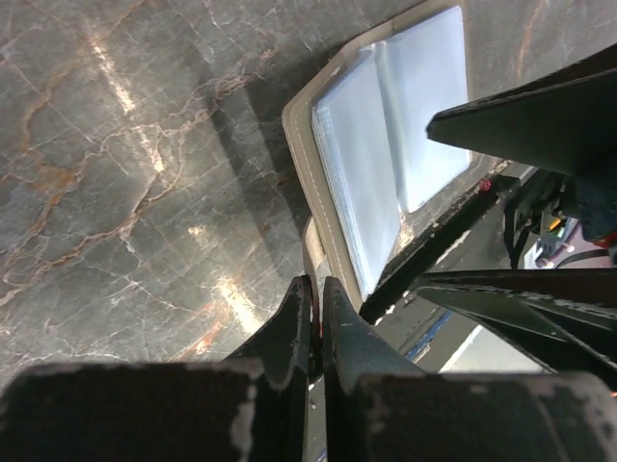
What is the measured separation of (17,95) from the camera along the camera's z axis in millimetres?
118

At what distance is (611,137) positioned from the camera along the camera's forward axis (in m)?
0.170

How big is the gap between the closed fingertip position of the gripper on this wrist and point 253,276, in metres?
0.051

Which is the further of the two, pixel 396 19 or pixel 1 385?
pixel 396 19

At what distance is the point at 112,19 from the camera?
0.413 ft

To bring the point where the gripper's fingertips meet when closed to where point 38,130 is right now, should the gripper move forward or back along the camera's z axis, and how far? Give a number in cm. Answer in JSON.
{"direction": "back", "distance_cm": 2.6}

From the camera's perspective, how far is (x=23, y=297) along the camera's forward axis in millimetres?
135

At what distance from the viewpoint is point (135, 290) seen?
158 millimetres

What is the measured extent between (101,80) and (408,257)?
22.0 cm

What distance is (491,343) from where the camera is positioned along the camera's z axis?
0.415 meters

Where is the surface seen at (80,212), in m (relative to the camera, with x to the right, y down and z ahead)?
(-0.074, -0.006, 0.137)

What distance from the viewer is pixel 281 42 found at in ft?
0.539

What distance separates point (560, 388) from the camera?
1.23 inches

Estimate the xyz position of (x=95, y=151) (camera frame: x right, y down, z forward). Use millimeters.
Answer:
(-67, -25, 135)

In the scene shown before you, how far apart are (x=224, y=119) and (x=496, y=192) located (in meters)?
0.253

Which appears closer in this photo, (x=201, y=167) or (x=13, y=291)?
(x=13, y=291)

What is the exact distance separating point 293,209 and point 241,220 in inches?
1.10

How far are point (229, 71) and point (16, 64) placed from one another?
65mm

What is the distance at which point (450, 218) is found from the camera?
29.7cm

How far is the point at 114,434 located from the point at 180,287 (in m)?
0.144

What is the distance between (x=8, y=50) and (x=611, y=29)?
47.2 centimetres

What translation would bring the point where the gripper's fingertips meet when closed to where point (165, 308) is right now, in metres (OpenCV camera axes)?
(-0.061, 0.012, 0.019)

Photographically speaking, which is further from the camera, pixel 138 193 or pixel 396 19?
pixel 396 19

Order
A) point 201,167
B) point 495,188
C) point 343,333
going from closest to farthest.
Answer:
point 343,333 < point 201,167 < point 495,188

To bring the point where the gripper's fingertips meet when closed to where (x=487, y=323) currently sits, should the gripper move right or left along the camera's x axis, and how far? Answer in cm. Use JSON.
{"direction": "right", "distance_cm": 6.3}

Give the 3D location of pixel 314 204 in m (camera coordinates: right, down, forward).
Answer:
(0.002, -0.010, 0.156)

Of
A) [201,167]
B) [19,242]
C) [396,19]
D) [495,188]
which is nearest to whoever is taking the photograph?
[19,242]
